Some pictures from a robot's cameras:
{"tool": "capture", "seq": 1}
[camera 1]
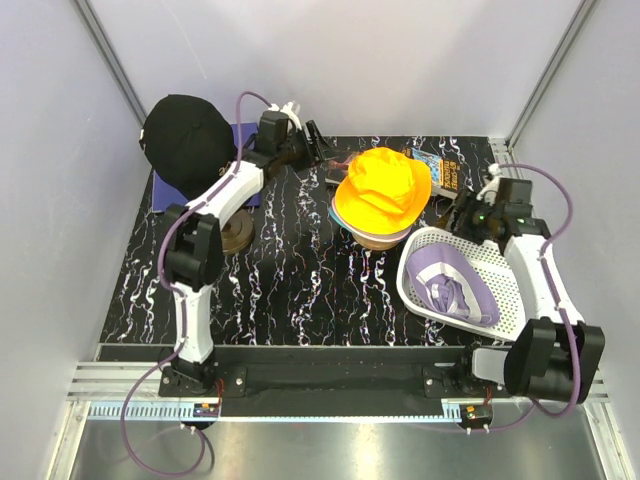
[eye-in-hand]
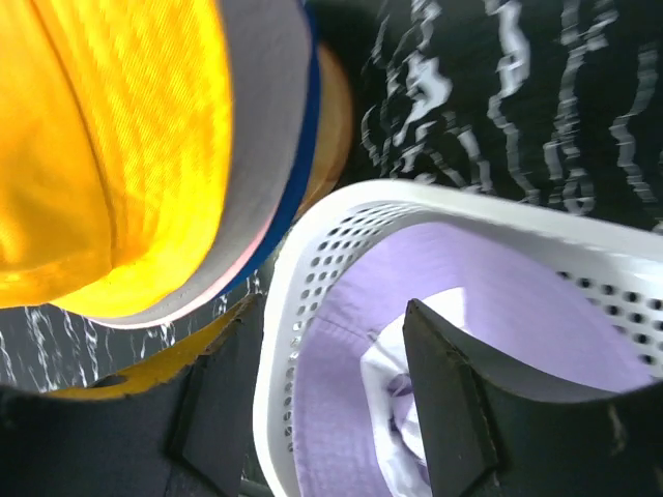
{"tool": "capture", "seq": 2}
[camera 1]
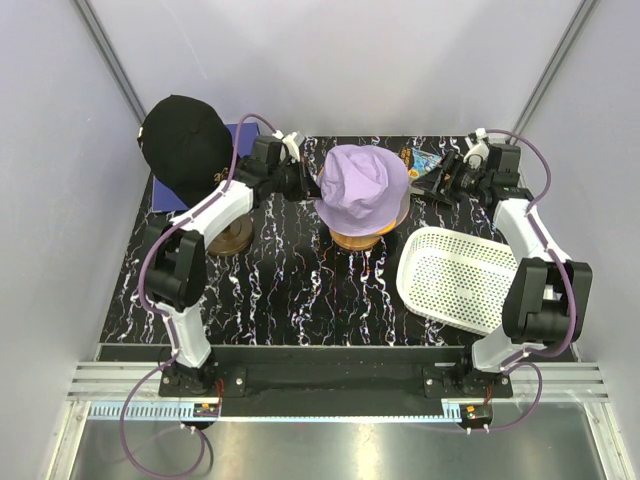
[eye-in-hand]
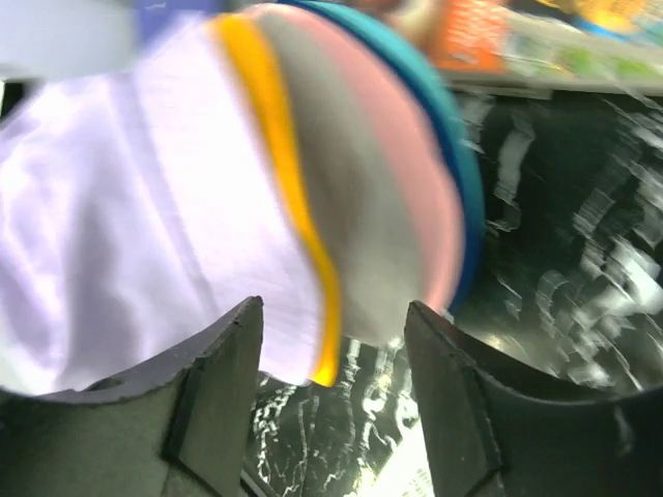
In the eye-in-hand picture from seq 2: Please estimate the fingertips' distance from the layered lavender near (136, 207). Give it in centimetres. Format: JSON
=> {"result_cm": 9.9}
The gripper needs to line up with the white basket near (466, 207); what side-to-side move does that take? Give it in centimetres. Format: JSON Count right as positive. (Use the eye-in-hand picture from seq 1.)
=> {"right_cm": 6.1}
